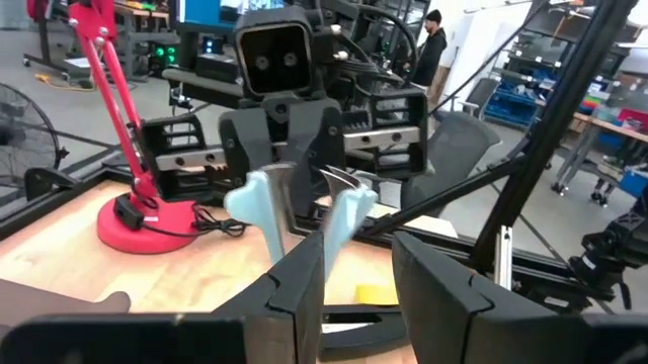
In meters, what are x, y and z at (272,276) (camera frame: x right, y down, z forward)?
(-0.012, 0.020, 0.073)

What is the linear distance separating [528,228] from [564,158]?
2.140 meters

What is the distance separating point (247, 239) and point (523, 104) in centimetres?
541.3

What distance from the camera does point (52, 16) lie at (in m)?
3.833

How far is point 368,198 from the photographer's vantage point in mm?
128

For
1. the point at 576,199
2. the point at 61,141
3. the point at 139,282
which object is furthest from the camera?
the point at 576,199

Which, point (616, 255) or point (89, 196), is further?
point (616, 255)

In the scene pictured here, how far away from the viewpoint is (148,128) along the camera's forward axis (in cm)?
20.0

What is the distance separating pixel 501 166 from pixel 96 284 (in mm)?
618

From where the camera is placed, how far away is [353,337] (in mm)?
385

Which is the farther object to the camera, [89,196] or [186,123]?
[89,196]

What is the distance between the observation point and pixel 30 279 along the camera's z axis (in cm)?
38.1

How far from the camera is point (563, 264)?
0.689m

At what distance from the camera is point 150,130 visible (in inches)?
7.94

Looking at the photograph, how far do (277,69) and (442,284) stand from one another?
18.3 cm

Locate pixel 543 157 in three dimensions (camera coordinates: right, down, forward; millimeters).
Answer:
(353, -46, 529)

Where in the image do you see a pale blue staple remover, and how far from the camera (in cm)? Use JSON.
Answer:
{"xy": [262, 206], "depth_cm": 13.6}

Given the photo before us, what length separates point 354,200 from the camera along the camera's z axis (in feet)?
0.400
